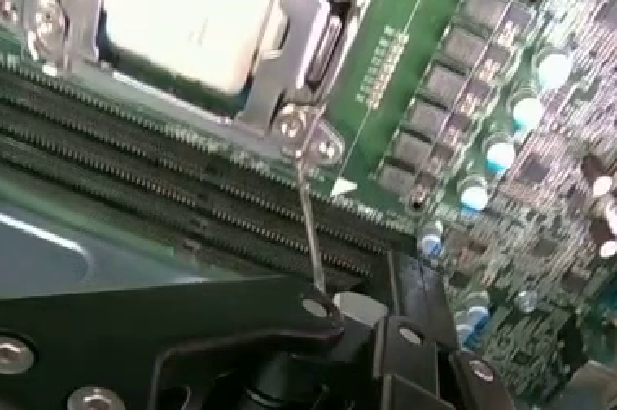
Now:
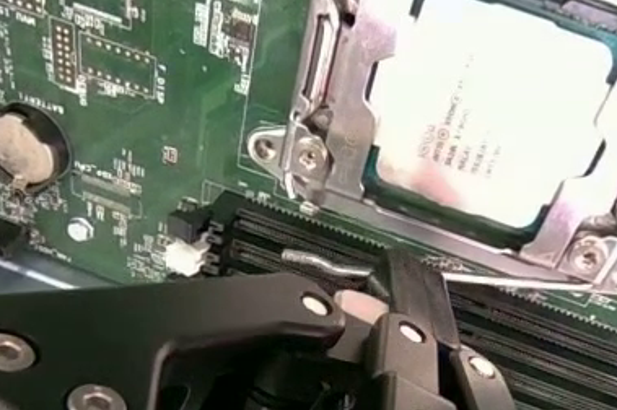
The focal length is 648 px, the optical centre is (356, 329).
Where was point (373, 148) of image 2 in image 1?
[102, 13]
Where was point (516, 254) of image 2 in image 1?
[234, 123]
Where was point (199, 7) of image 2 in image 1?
out of view
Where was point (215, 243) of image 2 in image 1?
out of view
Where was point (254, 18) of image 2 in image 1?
out of view
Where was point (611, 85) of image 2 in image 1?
out of view
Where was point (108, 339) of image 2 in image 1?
on the gripper
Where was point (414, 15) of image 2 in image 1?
out of view
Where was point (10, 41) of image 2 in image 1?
out of view
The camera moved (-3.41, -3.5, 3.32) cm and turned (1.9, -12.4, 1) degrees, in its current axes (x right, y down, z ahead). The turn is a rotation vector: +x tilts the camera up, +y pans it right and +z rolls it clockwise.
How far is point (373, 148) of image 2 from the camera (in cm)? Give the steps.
Same point in image 1: (102, 13)
Lens distortion: small
Without the rotation = (102, 13) rotated by (-1.9, 12.4, -1) degrees = (251, 59)
Disparity in x = 251 − 373 = -122 px
Pixels from centre = 251 − 356 = -105 px
Depth = (focal length × move right − pixels from centre × move ahead) / disparity = (648 × (-3.41) − (-105) × 3.32) / (-122) = (-2209.68 − (-348.6)) / (-122) = -1861.08 / (-122) = 15.3 cm
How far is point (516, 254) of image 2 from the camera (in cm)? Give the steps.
Same point in image 1: (234, 123)
Lens distortion: small
Without the rotation = (234, 123) rotated by (-1.9, 12.4, -1) degrees = (373, 151)
Disparity in x = 373 − 516 = -143 px
Pixels from centre = 373 − 356 = 17 px
Depth = (focal length × move right − pixels from centre × move ahead) / disparity = (648 × (-3.41) − 17 × 3.32) / (-143) = (-2209.68 − 56.44) / (-143) = -2266.12 / (-143) = 15.8 cm
